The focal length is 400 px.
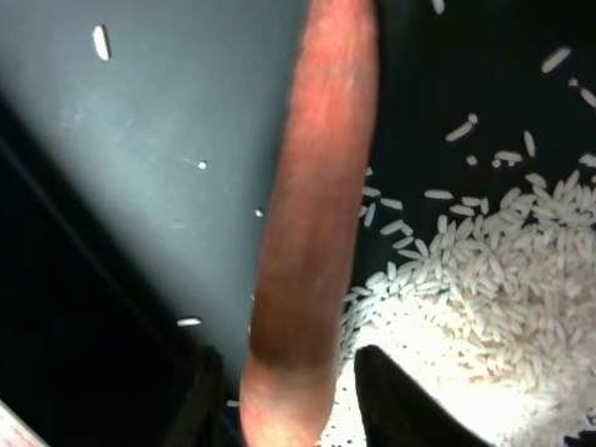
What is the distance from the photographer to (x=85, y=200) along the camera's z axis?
0.353 feet

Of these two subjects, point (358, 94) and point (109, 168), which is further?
point (109, 168)

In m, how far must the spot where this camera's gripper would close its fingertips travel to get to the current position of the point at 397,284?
0.045

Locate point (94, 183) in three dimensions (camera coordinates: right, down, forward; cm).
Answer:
(-5.4, -1.1, 10.6)

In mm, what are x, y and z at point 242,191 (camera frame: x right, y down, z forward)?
(-15, -9, 109)

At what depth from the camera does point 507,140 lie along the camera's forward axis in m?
0.107

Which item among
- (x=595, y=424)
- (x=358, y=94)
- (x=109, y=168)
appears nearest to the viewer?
(x=358, y=94)

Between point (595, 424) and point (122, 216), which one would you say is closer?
point (122, 216)

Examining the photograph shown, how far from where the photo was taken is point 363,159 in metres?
0.090

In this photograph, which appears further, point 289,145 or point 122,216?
point 122,216

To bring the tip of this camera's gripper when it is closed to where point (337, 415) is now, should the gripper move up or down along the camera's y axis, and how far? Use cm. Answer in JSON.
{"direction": "down", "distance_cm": 3.3}

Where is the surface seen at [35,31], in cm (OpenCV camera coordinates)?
(-6.2, -4.5, 9.3)

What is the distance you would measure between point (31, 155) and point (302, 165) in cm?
7.3

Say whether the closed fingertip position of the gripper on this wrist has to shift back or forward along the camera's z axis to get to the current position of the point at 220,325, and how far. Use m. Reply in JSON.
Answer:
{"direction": "forward", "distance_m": 0.029}

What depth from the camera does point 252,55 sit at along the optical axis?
0.317 ft

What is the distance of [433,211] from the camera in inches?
4.47

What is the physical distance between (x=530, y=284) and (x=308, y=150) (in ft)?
0.279

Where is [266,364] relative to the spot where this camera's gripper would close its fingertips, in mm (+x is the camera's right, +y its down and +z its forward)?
(-3, -1, -1)

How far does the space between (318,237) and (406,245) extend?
3.9 cm

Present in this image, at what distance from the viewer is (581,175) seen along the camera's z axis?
4.41 inches

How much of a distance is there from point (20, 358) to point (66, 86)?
0.213ft

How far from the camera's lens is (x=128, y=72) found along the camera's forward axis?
0.097 meters

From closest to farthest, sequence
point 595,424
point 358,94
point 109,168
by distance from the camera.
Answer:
point 358,94 → point 109,168 → point 595,424

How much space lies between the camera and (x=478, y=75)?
0.331ft

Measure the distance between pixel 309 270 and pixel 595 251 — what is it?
0.091 m

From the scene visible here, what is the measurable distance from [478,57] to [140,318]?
0.117 m

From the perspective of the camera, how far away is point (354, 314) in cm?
12.4
